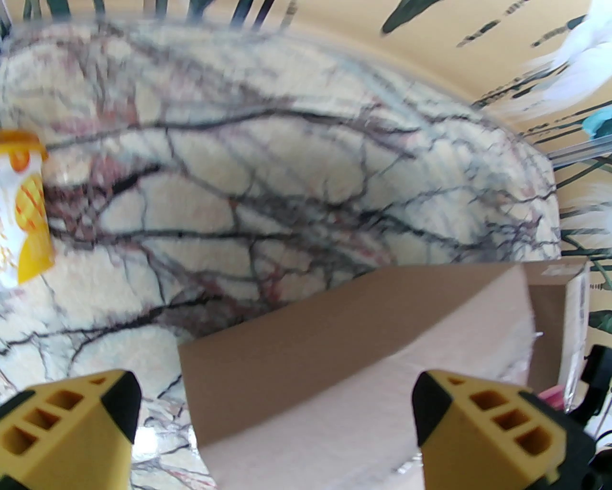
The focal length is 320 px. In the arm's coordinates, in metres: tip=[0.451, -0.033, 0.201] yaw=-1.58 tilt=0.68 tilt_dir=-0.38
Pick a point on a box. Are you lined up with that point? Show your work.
Box: pixel (298, 395)
Going straight down, the gripper lands at: (201, 319)
Gap right in the image ≈ 0.028 m
Gap up in the image ≈ -0.020 m
Image right, in the arm's axes = (cos(yaw), sin(yaw)) = (cos(-1.58), sin(-1.58)) = (-0.009, -1.000)
Image up, in the arm's axes = (-sin(yaw), cos(yaw)) = (1.000, -0.009)
Move = gap right × image right + gap up × image up = 0.028 × (-0.009, -1.000) + (-0.020) × (1.000, -0.009) = (-0.020, -0.028) m
Goal = tip + move = (0.451, -0.033) + (-0.020, -0.028) = (0.431, -0.061) m
Length of the move = √((-0.020)² + (-0.028)²) = 0.034 m
Lined up (within 0.02 m)? 0.034 ≥ 0.02, so no
